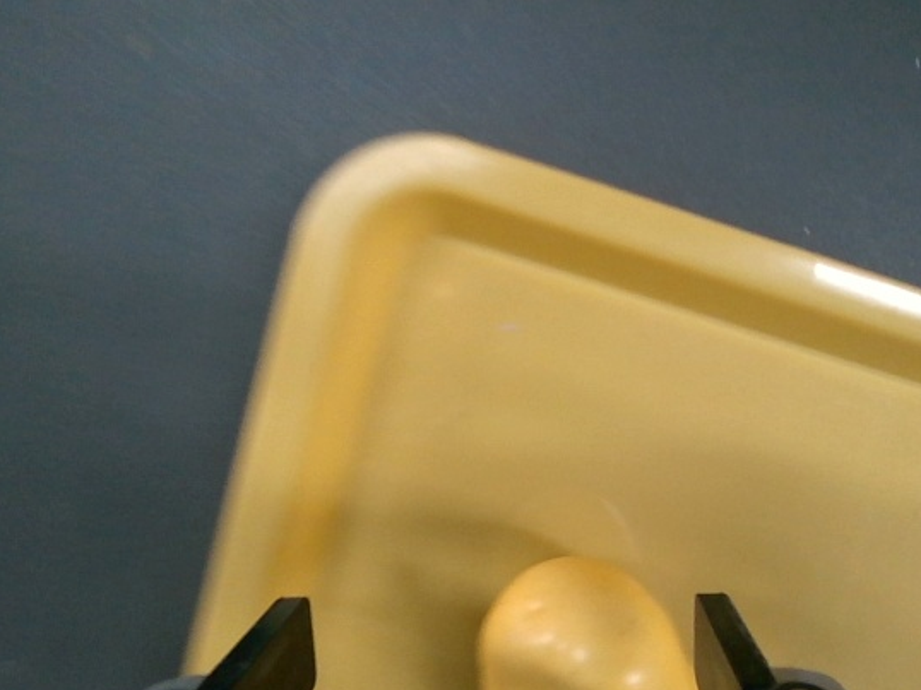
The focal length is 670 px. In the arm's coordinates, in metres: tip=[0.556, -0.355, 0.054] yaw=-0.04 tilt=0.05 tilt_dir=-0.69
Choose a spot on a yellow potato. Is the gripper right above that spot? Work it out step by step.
Yellow potato: at (584, 663)
Spot straight below the gripper: (508, 593)
Offset right in the image ≈ 0.021 m
Offset up in the image ≈ -0.012 m
Image right, in the arm's axes = (cos(yaw), sin(yaw)) = (cos(-0.04), sin(-0.04)) = (0.999, -0.040)
Image up, in the arm's axes = (-sin(yaw), cos(yaw)) = (0.040, 0.999)
Move = offset right × image right + offset up × image up = 0.021 × (0.999, -0.040) + (-0.012) × (0.040, 0.999) = (0.020, -0.013) m
Target = tip + move = (0.556, -0.355) + (0.020, -0.013) = (0.576, -0.368) m
Length of the move = √(0.020² + (-0.013)²) = 0.024 m
Lined up (within 0.02 m)? 0.024 ≥ 0.02, so no
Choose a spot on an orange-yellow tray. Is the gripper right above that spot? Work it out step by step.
Orange-yellow tray: at (511, 399)
Spot straight below the gripper: (508, 593)
Offset right in the image ≈ 0.002 m
Offset up in the image ≈ 0.053 m
Image right, in the arm's axes = (cos(yaw), sin(yaw)) = (cos(-0.04), sin(-0.04)) = (0.999, -0.040)
Image up, in the arm's axes = (-sin(yaw), cos(yaw)) = (0.040, 0.999)
Move = offset right × image right + offset up × image up = 0.002 × (0.999, -0.040) + 0.053 × (0.040, 0.999) = (0.004, 0.053) m
Target = tip + move = (0.556, -0.355) + (0.004, 0.053) = (0.560, -0.302) m
Length of the move = √(0.004² + 0.053²) = 0.053 m
Lined up (within 0.02 m)? 0.053 ≥ 0.02, so no
